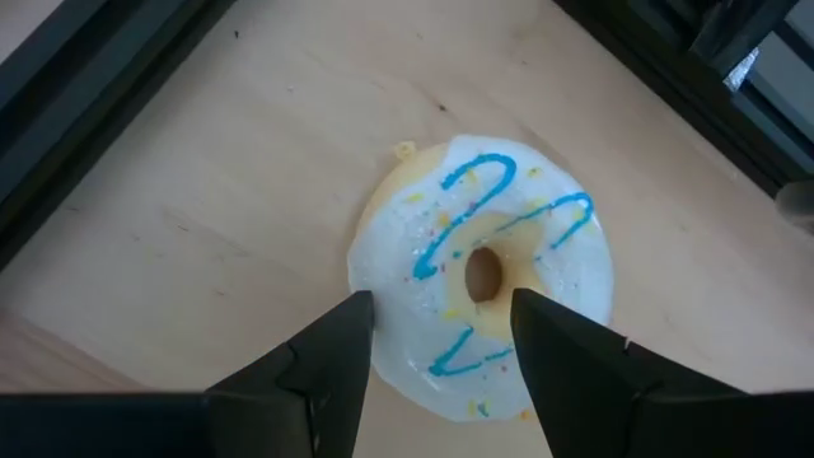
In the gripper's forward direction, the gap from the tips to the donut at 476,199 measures 16 millimeters.
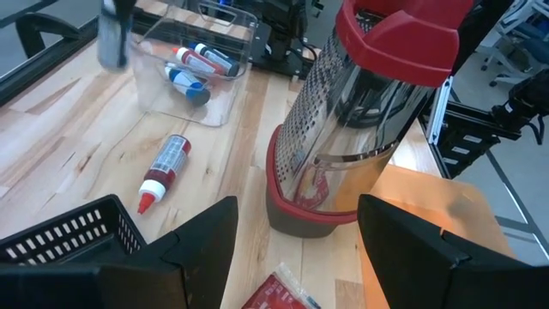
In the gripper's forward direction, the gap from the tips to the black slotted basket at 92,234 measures 147 millimeters.
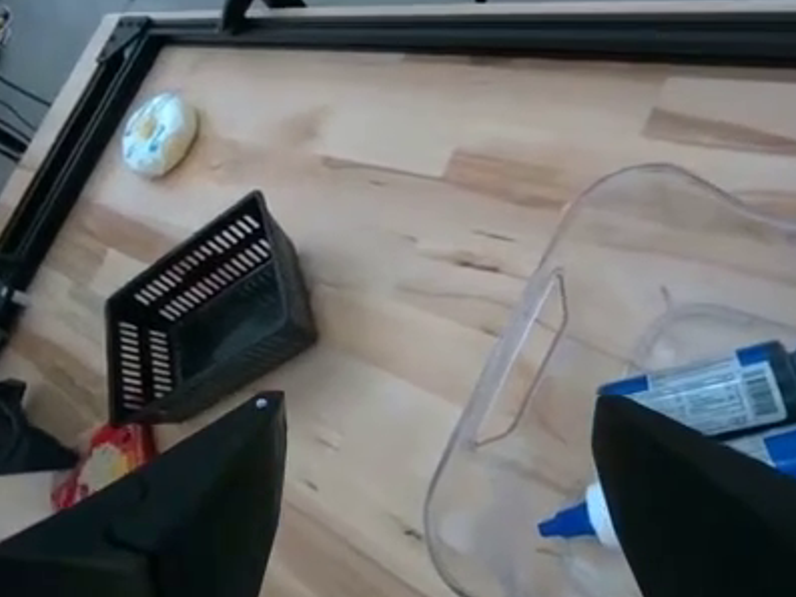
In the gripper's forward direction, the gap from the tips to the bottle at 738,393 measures 134 millimeters.
